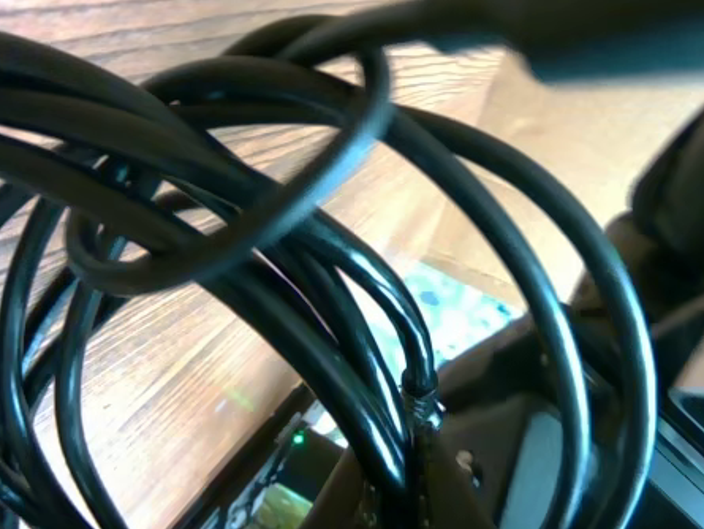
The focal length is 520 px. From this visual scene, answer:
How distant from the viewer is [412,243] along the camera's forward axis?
2.669 ft

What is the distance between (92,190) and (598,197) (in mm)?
869

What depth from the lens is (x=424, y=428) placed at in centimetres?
8.7

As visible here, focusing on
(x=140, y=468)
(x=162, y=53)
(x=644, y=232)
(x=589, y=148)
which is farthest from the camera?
(x=589, y=148)

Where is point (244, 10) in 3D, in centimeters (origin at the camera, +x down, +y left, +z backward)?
(-10.8, 4.5, -22.4)

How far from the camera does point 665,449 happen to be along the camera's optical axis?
0.374 ft

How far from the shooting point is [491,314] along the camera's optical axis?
1.020 metres

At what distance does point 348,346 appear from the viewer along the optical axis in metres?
0.080

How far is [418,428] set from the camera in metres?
0.086

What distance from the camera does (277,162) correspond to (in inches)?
12.17

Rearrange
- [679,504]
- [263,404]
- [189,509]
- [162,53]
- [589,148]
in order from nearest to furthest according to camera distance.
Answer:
[679,504], [162,53], [189,509], [263,404], [589,148]

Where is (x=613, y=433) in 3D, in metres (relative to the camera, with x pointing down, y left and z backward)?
(0.039, -0.061, -0.113)

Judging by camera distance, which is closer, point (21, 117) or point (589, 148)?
point (21, 117)

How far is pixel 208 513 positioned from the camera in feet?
1.450

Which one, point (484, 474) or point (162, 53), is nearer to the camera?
point (484, 474)

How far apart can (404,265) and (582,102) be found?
0.378 m

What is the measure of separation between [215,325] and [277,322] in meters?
0.274

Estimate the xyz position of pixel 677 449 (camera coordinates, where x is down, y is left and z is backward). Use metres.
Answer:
(0.044, -0.078, -0.115)

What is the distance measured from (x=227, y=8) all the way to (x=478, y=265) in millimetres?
815

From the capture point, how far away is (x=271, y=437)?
0.513 meters

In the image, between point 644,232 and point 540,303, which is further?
point 644,232

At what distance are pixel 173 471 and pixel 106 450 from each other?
0.104m

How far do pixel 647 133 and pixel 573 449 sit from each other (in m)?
0.797
